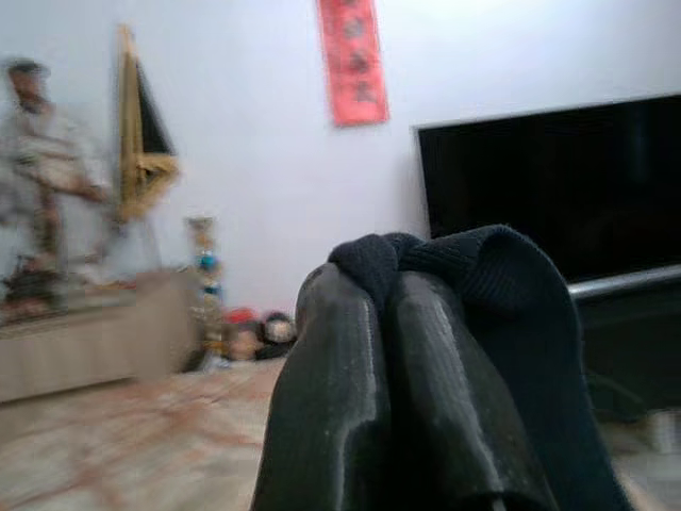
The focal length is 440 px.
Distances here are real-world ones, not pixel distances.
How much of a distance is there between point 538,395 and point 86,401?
0.925 metres

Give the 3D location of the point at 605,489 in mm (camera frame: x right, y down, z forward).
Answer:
(55, 50, 91)

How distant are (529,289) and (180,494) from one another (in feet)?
1.758

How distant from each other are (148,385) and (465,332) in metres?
0.917

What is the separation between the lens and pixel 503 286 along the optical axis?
96 millimetres

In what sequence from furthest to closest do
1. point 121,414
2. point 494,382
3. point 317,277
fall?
point 121,414 → point 317,277 → point 494,382

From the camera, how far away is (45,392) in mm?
880

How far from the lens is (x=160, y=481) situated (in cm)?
52.7

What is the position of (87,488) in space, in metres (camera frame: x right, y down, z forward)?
(-0.320, 0.291, 0.531)

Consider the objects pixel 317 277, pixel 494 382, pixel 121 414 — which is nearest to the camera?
pixel 494 382

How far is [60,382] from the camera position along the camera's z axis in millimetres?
880

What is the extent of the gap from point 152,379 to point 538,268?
955 mm

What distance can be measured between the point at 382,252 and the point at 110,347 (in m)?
0.954

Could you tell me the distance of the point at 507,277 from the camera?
3.82 inches

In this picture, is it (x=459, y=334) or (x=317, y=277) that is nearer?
(x=459, y=334)

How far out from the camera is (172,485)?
514 millimetres

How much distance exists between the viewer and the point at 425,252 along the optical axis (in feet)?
0.306

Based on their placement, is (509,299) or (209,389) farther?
(209,389)

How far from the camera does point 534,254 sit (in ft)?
0.320

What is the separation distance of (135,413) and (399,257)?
0.835m

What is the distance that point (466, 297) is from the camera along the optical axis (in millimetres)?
91

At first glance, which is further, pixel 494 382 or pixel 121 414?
pixel 121 414

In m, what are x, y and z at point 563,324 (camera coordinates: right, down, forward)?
(0.049, 0.016, 0.097)
